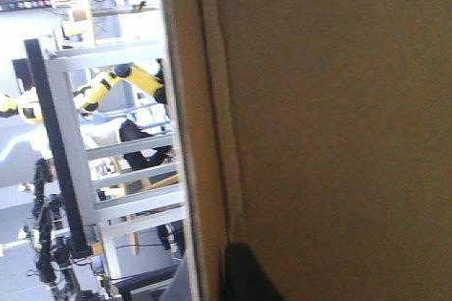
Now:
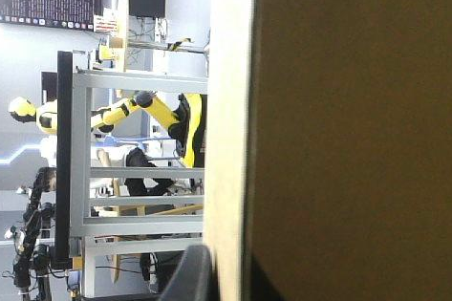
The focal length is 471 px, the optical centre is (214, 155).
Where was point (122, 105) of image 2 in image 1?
[102, 80]
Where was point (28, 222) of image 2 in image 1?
[38, 218]
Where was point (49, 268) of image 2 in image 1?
[71, 259]
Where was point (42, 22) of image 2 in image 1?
out of view
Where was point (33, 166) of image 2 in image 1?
[29, 158]
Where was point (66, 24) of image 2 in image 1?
[22, 5]
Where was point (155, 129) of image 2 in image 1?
[140, 96]
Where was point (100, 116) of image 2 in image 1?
[82, 95]
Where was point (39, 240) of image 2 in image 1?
[54, 233]
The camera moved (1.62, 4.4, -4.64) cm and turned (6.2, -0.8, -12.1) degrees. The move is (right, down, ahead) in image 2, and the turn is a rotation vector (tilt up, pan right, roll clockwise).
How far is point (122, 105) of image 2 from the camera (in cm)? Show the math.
Same point in image 1: (102, 80)
Lens distortion: small
Without the rotation = (102, 80) rotated by (-6.2, 0.8, 12.1) degrees = (123, 111)
Disparity in y = 111 − 105 = 6 px, too small to triangulate
Estimated depth ≈ 348.7 cm
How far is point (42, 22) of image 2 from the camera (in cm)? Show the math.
Same point in image 1: out of view, so can't triangulate
Estimated depth ≈ 533.4 cm
